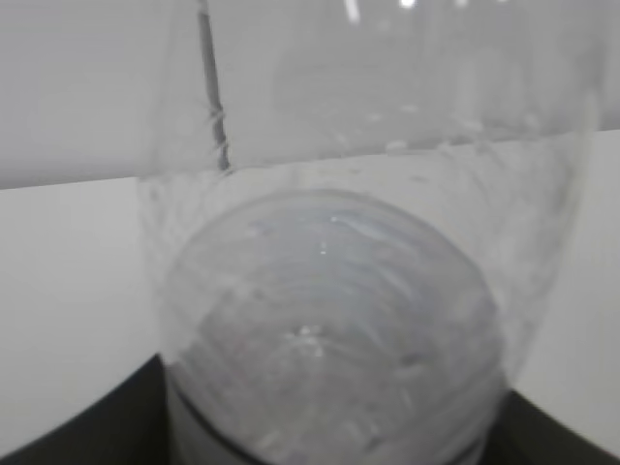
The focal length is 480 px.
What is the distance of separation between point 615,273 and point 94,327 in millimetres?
277

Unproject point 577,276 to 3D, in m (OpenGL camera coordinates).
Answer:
(0.146, -0.033, -0.262)

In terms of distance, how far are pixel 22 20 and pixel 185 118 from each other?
10.5 cm

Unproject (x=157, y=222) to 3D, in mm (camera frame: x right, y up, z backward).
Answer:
(-96, -3, -301)

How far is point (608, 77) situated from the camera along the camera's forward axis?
1.263 ft

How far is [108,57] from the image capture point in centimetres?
29.9

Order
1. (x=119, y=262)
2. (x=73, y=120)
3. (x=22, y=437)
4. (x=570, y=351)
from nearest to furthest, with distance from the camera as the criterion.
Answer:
(x=22, y=437), (x=570, y=351), (x=119, y=262), (x=73, y=120)

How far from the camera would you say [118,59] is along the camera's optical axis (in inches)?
11.85

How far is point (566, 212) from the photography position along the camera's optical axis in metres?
0.31

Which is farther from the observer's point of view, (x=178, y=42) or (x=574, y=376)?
(x=178, y=42)

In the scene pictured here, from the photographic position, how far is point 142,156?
0.34m

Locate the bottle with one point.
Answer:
[329,321]

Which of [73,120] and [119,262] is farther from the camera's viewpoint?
[73,120]

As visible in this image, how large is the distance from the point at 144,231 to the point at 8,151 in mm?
118

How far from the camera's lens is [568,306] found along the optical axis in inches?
9.64

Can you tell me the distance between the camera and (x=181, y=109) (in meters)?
0.32

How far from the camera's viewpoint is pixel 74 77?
0.995 feet
